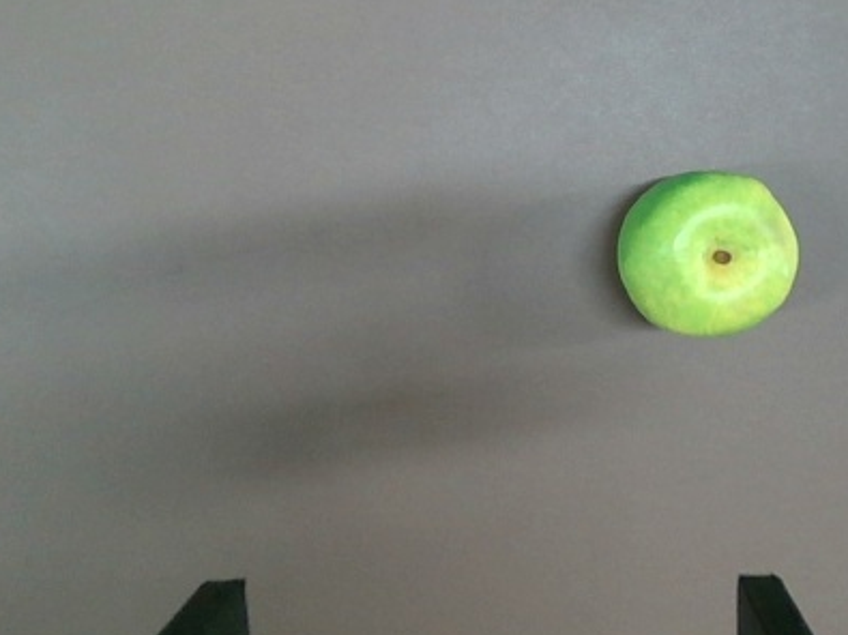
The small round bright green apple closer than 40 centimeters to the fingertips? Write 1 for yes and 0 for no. 1
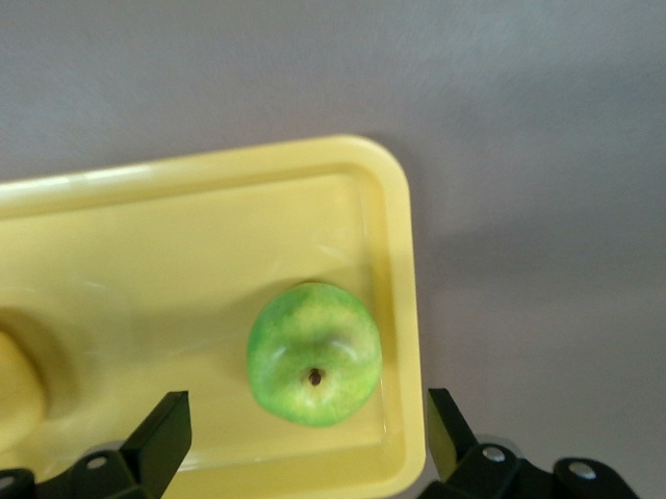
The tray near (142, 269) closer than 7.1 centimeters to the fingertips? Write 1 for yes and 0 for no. 0
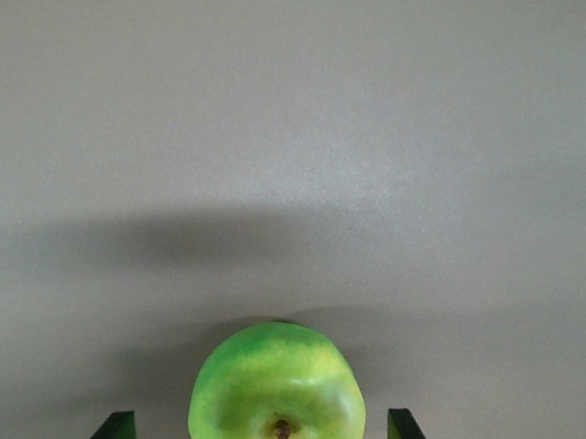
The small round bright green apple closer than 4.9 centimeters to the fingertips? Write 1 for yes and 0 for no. 1
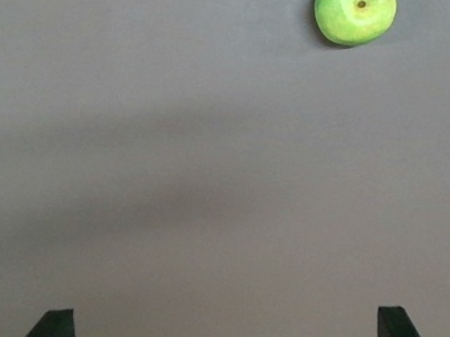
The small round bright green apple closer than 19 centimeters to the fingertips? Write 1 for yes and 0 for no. 0
